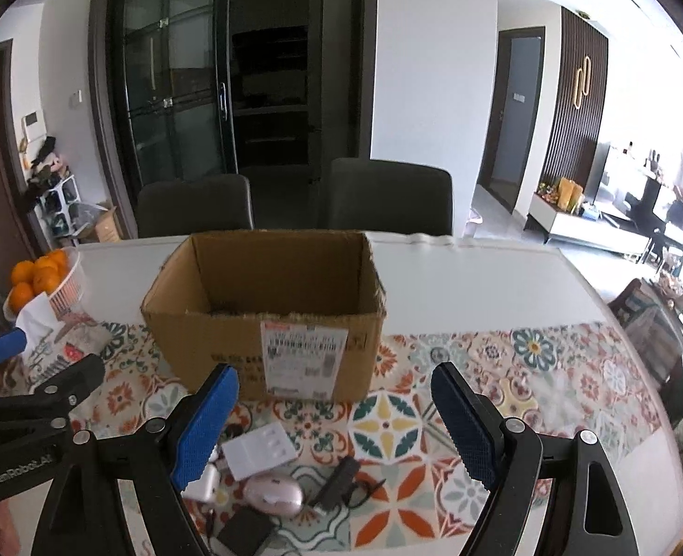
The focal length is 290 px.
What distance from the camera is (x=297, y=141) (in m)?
3.001

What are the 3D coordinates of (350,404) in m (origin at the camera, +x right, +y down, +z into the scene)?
(0.012, 0.155, 0.330)

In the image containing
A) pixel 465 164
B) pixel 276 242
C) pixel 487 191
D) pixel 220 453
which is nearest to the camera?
pixel 220 453

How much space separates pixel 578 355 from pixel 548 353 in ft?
0.256

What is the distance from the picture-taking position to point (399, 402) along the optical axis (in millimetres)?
332

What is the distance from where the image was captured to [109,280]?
1.637 feet

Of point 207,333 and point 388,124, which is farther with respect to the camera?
point 388,124

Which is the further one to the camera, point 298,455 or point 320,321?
point 298,455

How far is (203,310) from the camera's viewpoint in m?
0.386

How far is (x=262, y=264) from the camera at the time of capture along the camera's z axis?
1.212ft

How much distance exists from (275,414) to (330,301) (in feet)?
0.571

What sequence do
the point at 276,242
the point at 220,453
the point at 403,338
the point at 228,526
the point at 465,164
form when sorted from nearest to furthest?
the point at 228,526 → the point at 220,453 → the point at 276,242 → the point at 403,338 → the point at 465,164

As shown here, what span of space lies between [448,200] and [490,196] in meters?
2.846

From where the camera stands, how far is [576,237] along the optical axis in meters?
1.985

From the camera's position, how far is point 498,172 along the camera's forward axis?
10.471 feet

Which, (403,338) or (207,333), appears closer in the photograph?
(207,333)

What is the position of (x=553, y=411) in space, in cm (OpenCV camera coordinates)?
(31.2, 19.0, 30.1)

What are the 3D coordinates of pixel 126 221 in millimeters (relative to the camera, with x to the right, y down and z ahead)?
(-1406, -390, 1480)

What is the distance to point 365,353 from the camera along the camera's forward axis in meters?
0.260

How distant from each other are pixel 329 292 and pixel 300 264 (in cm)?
6.0

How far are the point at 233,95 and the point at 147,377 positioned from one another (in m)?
3.387

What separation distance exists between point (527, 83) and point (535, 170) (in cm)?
142.4

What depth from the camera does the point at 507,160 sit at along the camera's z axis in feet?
9.682
